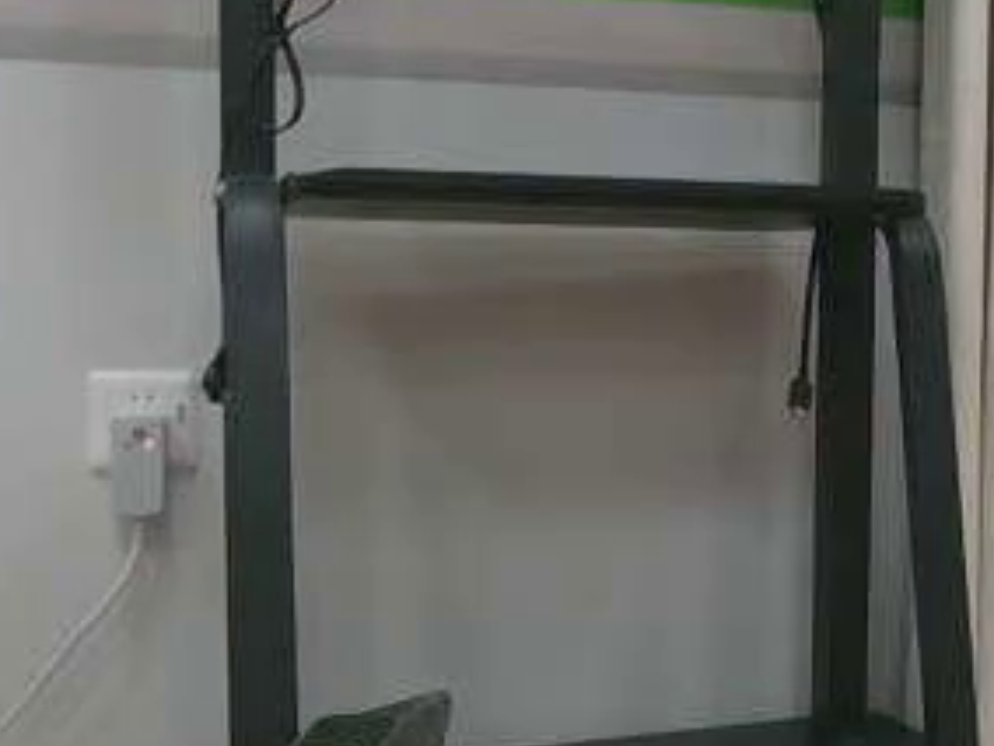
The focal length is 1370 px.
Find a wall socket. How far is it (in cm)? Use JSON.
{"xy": [169, 397], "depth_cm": 116.8}
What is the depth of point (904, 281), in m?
1.116
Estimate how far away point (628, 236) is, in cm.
128.5
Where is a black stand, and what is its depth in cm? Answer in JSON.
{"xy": [845, 211], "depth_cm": 106.6}
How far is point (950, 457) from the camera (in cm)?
110.3
